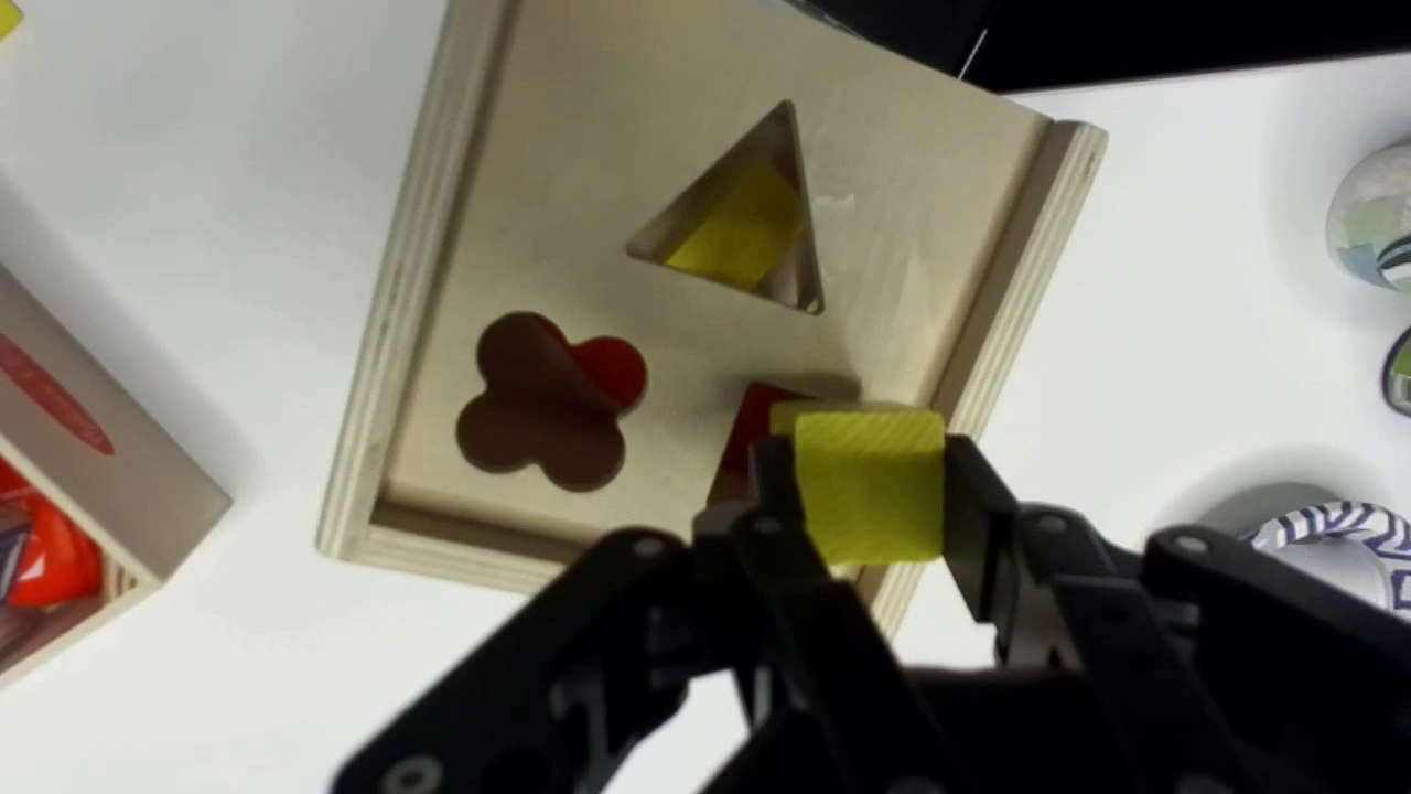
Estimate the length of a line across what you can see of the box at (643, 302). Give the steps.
Real size ≈ 14.1 cm
Edge pixels: (390, 240), (998, 390)
Apparent size = √((998 - 390)² + (390 - 240)²) = 626 px
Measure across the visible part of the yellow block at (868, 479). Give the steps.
Real size ≈ 3.1 cm
Edge pixels: (868, 410), (868, 564)
Apparent size = 564 - 410 = 154 px
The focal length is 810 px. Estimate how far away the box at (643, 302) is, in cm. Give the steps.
Depth = focal length × real size / apparent size = 810 × 14.1 / 626 = 18.2 cm
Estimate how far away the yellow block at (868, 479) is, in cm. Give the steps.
Depth = focal length × real size / apparent size = 810 × 3.1 / 154 = 16.3 cm
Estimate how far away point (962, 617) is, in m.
0.399
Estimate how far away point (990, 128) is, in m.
0.185
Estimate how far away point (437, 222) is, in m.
0.158
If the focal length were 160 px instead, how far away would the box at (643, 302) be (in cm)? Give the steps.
Depth = focal length × real size / apparent size = 160 × 14.1 / 626 = 3.6 cm
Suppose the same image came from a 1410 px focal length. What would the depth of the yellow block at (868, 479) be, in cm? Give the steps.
Depth = focal length × real size / apparent size = 1410 × 3.1 / 154 = 28.4 cm
